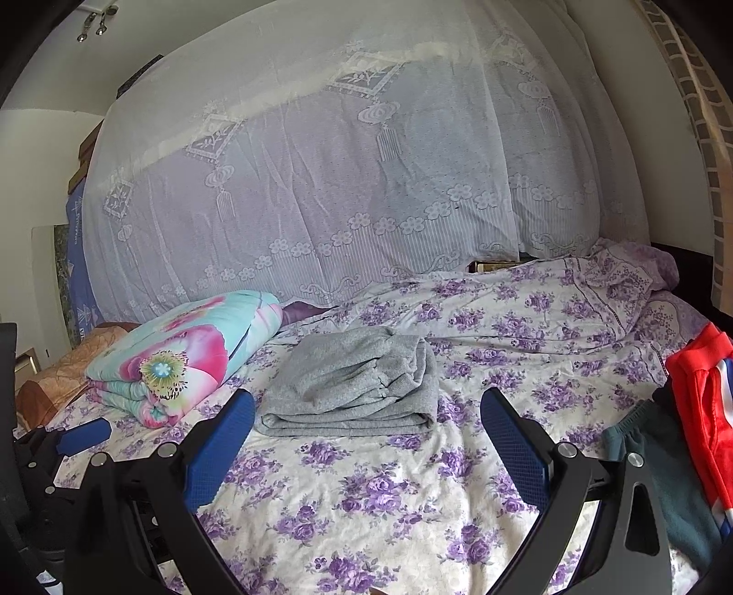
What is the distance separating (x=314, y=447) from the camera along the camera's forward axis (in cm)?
32.4

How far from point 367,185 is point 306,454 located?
53.6 cm

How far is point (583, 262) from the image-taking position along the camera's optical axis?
486 mm

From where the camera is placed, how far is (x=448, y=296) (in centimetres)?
54.1

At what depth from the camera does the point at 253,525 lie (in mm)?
207

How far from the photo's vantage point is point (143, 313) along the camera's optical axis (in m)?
0.786

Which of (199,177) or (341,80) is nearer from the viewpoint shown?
(341,80)

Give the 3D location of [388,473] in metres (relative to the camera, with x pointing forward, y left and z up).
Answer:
(0.266, -0.021, -0.173)

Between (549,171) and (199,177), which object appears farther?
(199,177)

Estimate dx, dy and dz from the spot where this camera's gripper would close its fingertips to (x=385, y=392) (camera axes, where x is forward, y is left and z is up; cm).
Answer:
(22.5, -2.2, -6.8)

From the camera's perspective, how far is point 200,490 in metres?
0.064

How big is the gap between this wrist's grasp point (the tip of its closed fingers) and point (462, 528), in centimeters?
18.3

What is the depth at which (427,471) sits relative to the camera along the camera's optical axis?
0.260 metres

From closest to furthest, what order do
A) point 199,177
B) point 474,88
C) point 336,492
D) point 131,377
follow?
point 336,492, point 131,377, point 474,88, point 199,177

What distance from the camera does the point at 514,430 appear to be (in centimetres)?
8.5

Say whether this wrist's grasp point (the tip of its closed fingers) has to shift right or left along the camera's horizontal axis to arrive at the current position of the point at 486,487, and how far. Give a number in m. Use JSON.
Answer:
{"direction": "right", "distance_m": 0.115}

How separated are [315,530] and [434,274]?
505 mm

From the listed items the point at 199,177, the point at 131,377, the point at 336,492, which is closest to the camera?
the point at 336,492

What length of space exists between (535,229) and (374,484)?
0.571 metres

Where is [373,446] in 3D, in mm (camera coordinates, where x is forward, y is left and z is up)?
(314, -6, -163)

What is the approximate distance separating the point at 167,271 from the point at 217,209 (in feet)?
0.917

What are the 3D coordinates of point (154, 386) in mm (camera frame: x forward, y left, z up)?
(342, 339, -119)

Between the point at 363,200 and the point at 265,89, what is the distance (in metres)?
0.450

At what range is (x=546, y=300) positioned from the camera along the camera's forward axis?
47.8cm

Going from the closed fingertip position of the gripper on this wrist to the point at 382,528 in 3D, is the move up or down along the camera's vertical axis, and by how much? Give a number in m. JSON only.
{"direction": "down", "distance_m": 0.159}

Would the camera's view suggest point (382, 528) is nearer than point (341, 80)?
Yes

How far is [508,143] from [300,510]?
0.722 metres
